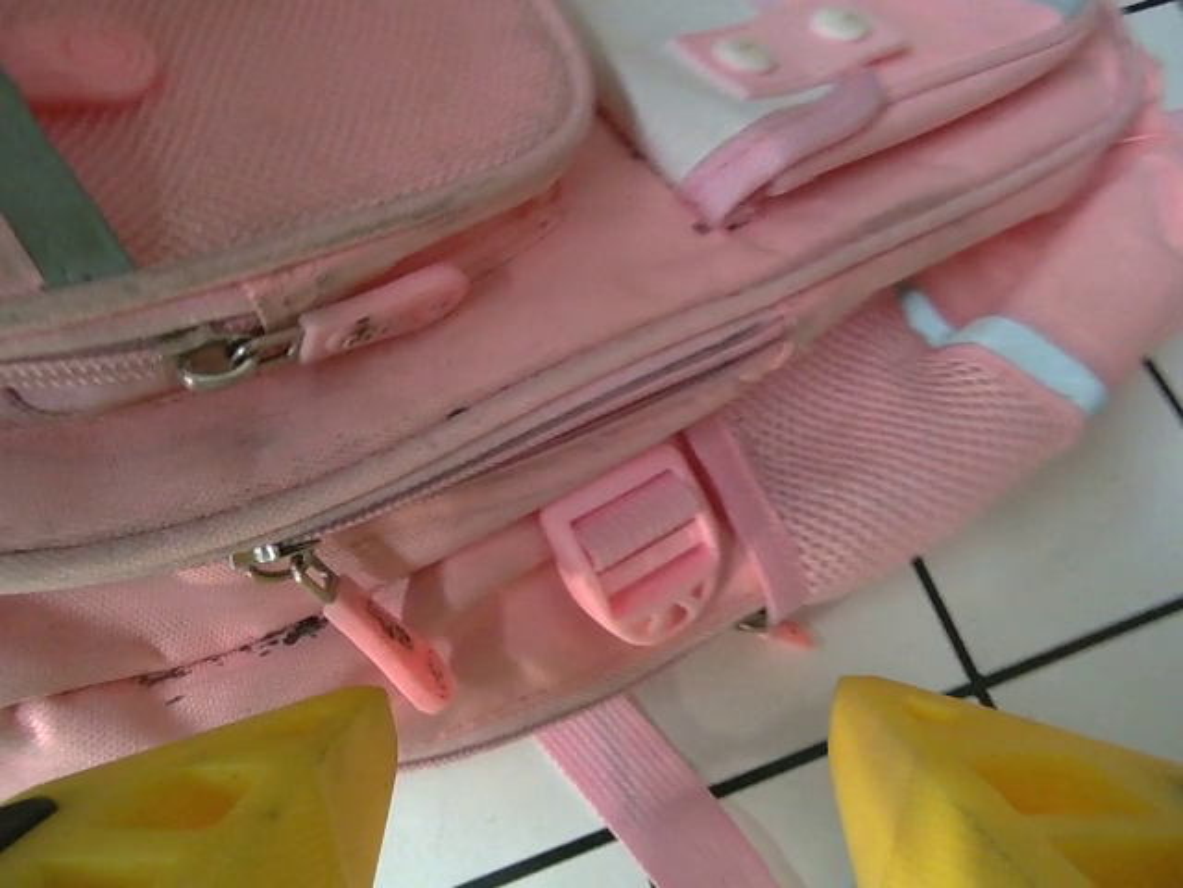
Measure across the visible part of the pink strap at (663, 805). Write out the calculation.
Physical size ≈ 2.5 cm
Edges: (622, 840), (699, 777)
Size in pixels = √((699 − 622)² + (840 − 777)²) = 99 px
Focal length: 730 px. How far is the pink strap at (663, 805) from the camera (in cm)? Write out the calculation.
Depth = focal length × physical size ÷ size in pixels = 730 × 2.5 ÷ 99 = 18.4 cm
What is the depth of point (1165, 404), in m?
0.225
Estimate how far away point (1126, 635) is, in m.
0.203
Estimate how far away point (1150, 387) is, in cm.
22.7
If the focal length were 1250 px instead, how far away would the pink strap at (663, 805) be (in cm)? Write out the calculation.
Depth = focal length × physical size ÷ size in pixels = 1250 × 2.5 ÷ 99 = 31.6 cm
